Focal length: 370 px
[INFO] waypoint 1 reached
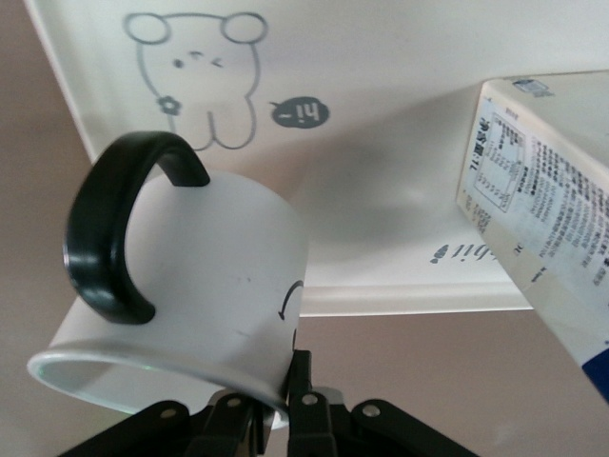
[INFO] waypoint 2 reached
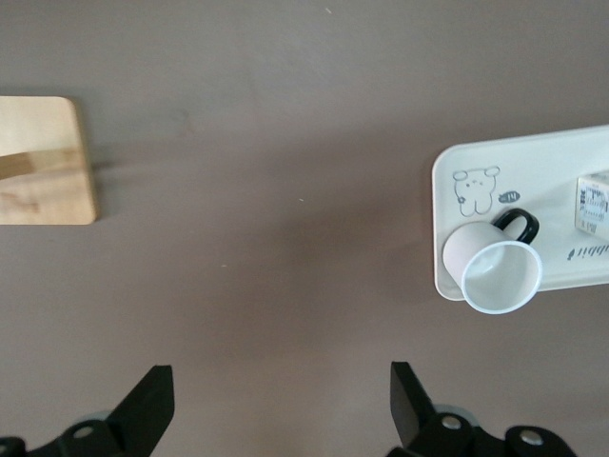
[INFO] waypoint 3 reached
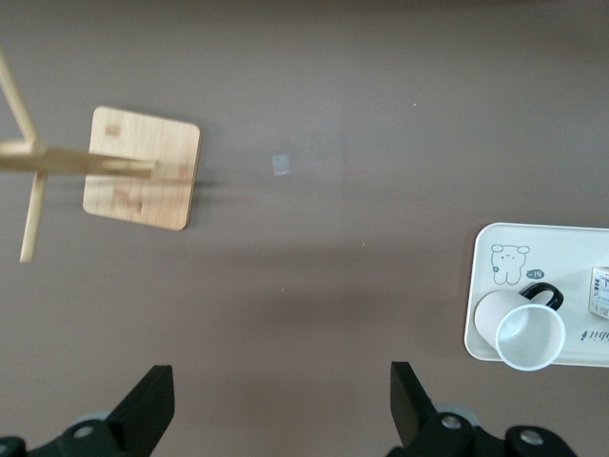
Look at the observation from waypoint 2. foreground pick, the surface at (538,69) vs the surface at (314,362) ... The surface at (538,69).
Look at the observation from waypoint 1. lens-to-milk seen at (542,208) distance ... 0.148 m.
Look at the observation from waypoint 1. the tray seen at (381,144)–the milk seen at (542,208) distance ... 0.081 m.
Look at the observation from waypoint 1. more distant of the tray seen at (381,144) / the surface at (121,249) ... The tray seen at (381,144).
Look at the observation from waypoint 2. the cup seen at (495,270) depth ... 0.508 m.
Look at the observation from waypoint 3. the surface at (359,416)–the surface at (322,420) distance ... 0.062 m.
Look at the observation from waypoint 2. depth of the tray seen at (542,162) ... 0.461 m.
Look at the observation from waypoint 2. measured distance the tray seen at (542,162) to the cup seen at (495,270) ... 0.154 m.
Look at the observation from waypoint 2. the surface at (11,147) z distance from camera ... 0.452 m.
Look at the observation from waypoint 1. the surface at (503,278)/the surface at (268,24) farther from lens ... The surface at (503,278).
